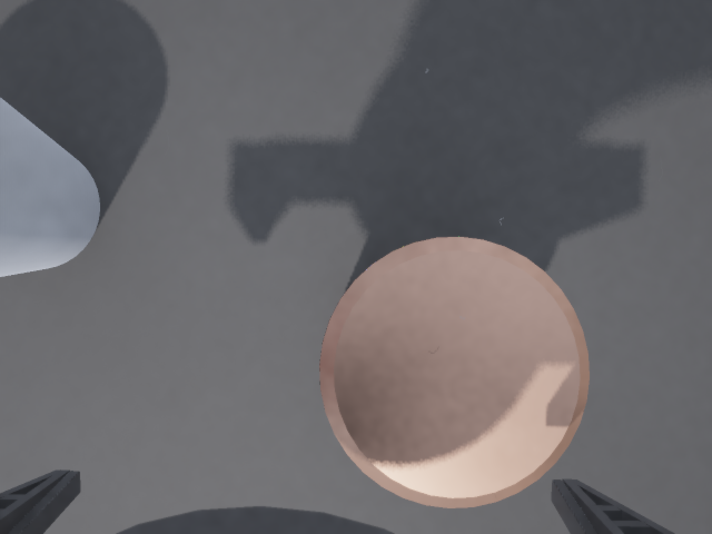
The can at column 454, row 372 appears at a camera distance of 17.5 cm.
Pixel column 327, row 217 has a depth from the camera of 28.7 cm.
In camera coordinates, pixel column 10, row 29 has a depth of 28.8 cm.
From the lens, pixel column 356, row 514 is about 28.2 cm away.
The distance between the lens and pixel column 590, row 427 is 28.4 cm.
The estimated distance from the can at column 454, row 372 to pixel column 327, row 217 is 12.8 cm.
